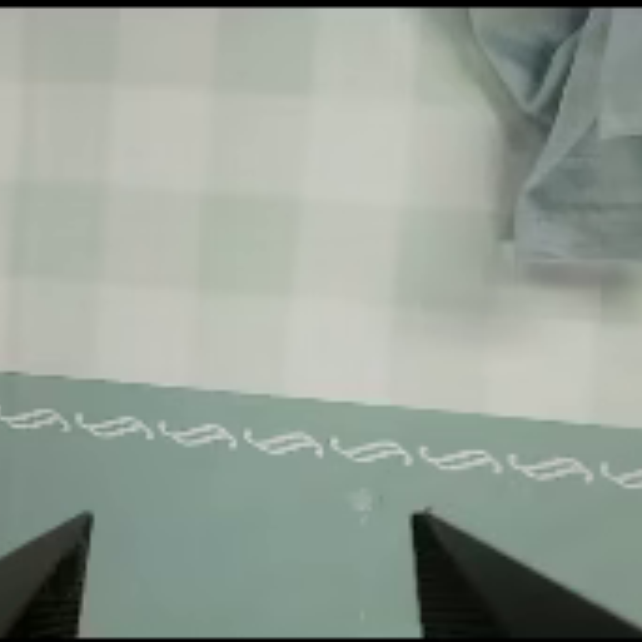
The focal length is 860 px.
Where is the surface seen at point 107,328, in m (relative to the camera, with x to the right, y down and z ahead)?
(-0.089, 0.003, 0.353)

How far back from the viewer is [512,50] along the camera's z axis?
13.66 inches

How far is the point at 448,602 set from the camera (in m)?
0.173

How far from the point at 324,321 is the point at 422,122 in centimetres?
8.7

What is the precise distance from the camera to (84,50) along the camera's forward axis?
35.0 centimetres

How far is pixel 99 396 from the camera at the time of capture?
35.4cm

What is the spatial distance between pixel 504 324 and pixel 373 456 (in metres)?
0.075

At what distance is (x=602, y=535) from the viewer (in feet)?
1.161

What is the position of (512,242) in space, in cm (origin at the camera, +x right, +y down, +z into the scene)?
(7.5, -3.1, 35.2)

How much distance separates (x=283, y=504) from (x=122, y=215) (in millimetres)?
137

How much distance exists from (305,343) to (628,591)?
164 millimetres

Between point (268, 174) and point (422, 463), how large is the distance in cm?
13.3

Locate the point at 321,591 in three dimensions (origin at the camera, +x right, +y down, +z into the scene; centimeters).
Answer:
(0.0, 11.3, 35.5)

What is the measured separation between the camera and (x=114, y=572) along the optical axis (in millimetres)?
356

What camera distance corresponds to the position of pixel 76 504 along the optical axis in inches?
13.99

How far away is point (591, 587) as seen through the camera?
0.354m

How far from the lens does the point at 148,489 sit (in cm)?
35.5

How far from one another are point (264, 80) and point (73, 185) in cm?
8.9
